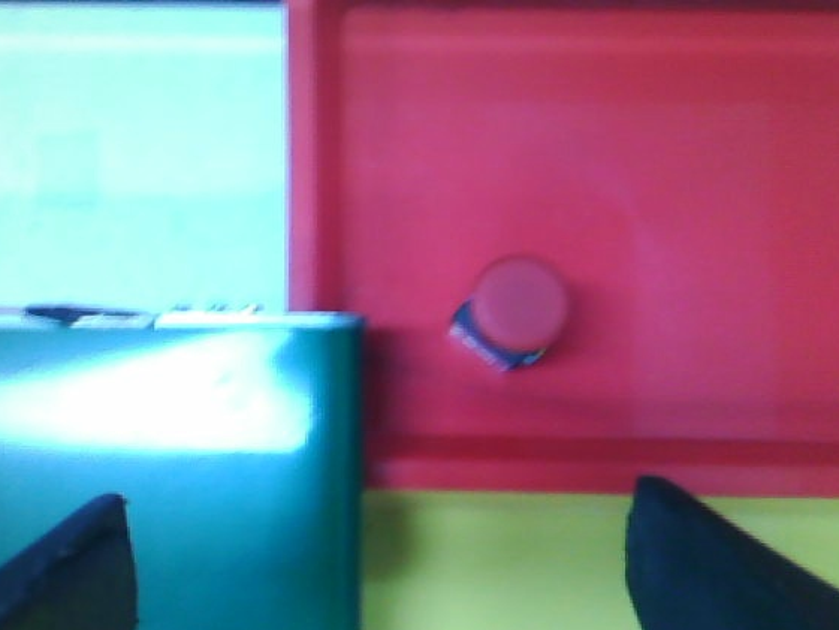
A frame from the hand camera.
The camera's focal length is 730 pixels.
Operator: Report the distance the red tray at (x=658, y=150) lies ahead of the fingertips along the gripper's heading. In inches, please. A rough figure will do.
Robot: 11 inches
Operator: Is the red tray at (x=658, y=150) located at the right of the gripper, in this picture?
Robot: Yep
